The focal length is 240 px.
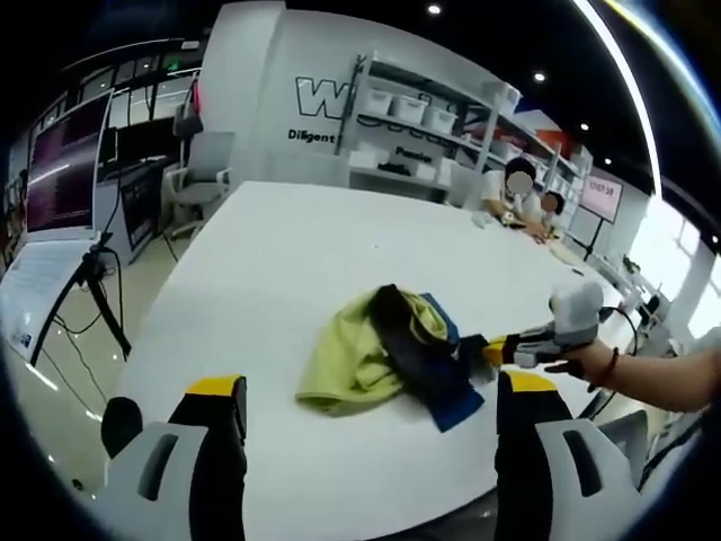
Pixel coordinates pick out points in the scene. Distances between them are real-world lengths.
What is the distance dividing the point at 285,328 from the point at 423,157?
302.1 cm

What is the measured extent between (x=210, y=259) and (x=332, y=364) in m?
0.355

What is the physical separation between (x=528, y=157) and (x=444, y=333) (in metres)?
3.596

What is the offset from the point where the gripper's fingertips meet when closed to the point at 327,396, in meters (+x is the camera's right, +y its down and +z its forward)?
(-0.040, 0.089, 0.113)

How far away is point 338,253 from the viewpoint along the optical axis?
0.561m

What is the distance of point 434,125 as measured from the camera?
2.036 m

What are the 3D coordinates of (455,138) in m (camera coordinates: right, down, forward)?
(0.941, -1.385, 2.104)

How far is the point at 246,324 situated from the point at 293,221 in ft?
1.349

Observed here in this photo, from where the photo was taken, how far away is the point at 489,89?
203.8 cm

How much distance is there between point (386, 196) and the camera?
1.134 m

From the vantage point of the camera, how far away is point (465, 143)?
7.088 feet

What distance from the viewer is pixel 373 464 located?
196 millimetres

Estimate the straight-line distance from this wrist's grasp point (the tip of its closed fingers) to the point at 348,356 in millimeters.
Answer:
184

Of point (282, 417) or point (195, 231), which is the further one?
point (195, 231)

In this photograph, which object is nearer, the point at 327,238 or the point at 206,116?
the point at 327,238

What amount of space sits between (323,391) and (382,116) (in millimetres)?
2215

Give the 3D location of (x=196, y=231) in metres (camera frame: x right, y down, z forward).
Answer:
(-1.510, -0.344, 1.722)

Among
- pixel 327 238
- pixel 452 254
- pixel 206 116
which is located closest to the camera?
pixel 327 238

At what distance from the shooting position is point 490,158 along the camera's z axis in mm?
2739

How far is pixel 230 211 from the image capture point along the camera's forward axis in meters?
0.648

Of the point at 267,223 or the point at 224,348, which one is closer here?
the point at 224,348

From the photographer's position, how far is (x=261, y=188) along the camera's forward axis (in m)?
0.894

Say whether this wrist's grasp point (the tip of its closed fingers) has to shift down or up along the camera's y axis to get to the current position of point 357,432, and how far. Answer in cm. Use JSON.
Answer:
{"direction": "down", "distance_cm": 13.6}

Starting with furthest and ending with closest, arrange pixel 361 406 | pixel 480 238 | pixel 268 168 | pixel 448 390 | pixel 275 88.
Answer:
pixel 275 88 → pixel 268 168 → pixel 480 238 → pixel 448 390 → pixel 361 406

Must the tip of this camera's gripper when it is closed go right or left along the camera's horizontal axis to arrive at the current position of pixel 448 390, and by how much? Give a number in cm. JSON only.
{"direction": "right", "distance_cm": 12.0}

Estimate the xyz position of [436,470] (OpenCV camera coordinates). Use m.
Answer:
(0.082, 0.232, 0.195)

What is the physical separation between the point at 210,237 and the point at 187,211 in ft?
6.128
